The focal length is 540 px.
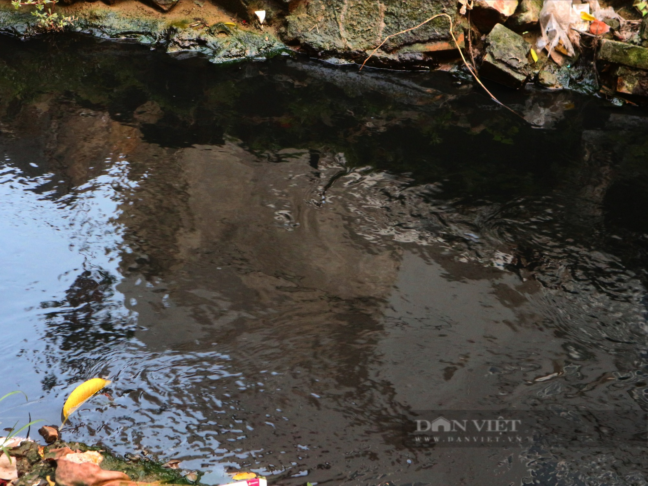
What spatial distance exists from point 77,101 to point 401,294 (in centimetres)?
326

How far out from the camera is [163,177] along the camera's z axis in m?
3.46

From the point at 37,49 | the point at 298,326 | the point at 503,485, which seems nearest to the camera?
the point at 503,485

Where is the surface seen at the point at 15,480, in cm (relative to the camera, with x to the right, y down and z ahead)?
(-97, 74, 169)

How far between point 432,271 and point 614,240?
3.83ft

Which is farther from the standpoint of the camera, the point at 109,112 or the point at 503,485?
the point at 109,112

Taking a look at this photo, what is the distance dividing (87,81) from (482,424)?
4.37 m

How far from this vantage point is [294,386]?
2166 millimetres

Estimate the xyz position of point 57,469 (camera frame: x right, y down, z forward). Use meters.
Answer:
(-0.82, 0.70, 1.67)

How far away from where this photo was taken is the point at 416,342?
2412mm

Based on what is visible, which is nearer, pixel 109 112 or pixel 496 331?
pixel 496 331

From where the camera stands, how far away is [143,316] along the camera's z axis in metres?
2.45

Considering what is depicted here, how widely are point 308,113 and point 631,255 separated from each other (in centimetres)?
256

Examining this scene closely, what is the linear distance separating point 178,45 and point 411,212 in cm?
363

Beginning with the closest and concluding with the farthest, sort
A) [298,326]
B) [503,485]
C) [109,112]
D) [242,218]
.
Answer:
[503,485] < [298,326] < [242,218] < [109,112]

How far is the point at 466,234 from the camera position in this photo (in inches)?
122

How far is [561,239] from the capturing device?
312 cm

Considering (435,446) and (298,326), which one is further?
(298,326)

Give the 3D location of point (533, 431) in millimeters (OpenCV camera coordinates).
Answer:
(791, 711, 2041)

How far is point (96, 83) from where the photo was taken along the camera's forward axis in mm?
4734

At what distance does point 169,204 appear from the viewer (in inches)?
127

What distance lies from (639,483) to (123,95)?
14.3ft

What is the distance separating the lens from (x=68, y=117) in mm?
4113
